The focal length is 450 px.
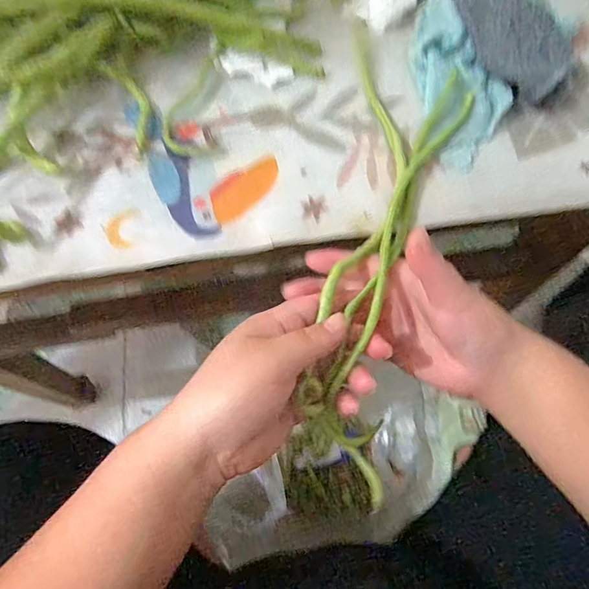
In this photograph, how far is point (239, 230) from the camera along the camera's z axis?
320 millimetres

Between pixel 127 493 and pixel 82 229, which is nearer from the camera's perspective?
pixel 127 493

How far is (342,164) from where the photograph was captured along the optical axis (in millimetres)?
339

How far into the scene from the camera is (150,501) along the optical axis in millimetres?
216

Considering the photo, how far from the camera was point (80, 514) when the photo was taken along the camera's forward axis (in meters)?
0.23

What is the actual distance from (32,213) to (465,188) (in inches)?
12.47

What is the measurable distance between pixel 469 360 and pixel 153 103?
0.31 m

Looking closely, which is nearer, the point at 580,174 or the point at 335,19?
the point at 580,174

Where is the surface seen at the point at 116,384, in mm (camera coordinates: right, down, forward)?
(-319, 162, 808)

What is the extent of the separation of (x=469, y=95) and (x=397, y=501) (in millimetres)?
379

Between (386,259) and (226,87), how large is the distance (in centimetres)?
20.3

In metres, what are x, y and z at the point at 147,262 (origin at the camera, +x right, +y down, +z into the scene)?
(-0.103, -0.023, 0.317)

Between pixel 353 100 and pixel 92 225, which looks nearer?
pixel 92 225

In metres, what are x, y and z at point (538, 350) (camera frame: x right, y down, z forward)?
(0.147, 0.034, 0.272)

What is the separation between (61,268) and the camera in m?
0.32

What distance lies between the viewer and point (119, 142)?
0.35m

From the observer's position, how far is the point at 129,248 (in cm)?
31.9

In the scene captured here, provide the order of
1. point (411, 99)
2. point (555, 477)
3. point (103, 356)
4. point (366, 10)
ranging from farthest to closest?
point (103, 356)
point (366, 10)
point (411, 99)
point (555, 477)

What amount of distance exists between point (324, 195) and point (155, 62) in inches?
7.33

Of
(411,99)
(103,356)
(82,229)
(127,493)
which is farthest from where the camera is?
(103,356)

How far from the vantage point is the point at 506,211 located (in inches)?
12.98

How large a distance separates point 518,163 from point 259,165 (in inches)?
7.68

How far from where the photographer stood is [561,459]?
10.89 inches
